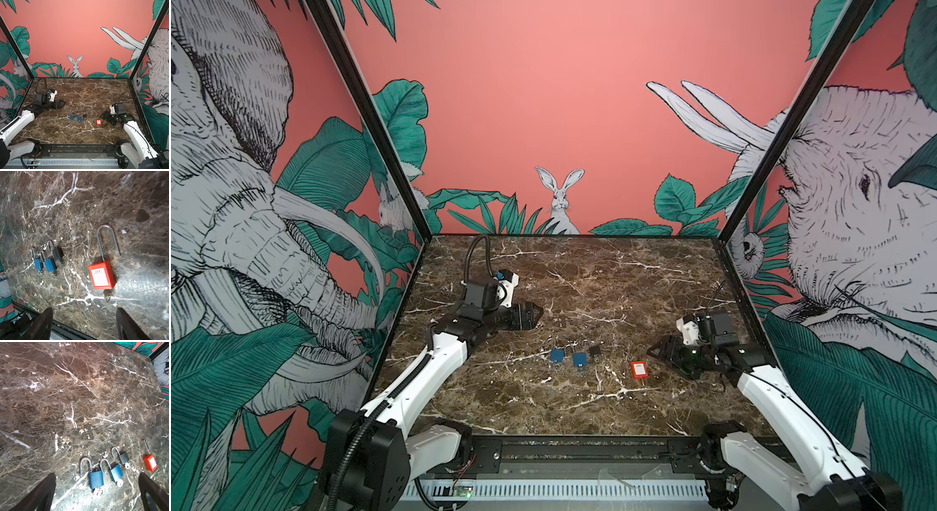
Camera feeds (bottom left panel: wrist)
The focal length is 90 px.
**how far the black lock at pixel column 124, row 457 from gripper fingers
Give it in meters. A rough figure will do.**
My estimate: 0.24 meters.

